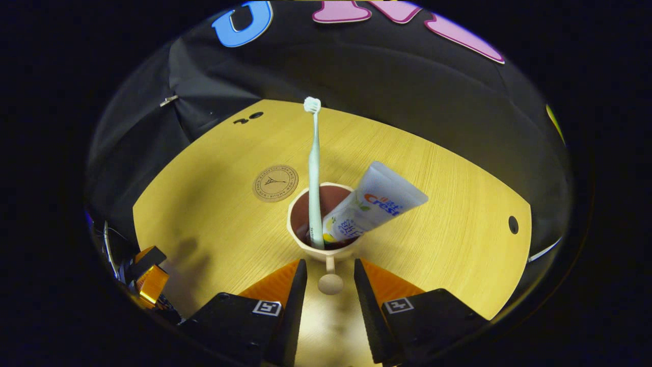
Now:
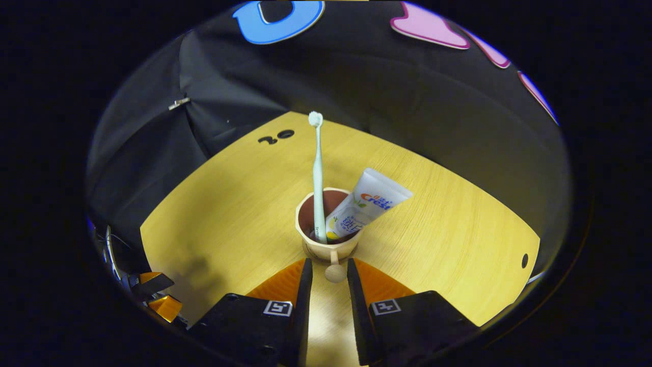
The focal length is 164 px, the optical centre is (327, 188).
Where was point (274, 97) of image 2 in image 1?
[249, 88]
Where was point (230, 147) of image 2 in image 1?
[211, 130]
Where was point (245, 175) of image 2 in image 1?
[220, 146]
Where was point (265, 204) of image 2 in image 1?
[230, 161]
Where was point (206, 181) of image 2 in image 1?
[190, 156]
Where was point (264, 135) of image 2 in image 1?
[238, 118]
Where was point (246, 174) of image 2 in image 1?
[220, 145]
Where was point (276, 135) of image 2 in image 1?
[248, 117]
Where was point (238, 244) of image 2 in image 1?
[206, 191]
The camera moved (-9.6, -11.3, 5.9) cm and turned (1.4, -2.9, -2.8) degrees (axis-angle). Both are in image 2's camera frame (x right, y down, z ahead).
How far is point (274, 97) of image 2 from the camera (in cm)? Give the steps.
In image 1: (249, 88)
Lens distortion: too large to triangulate
Depth by eye ≈ 47.9 cm
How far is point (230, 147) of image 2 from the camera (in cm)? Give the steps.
In image 1: (211, 130)
Lens distortion: too large to triangulate
Depth by eye ≈ 46.8 cm
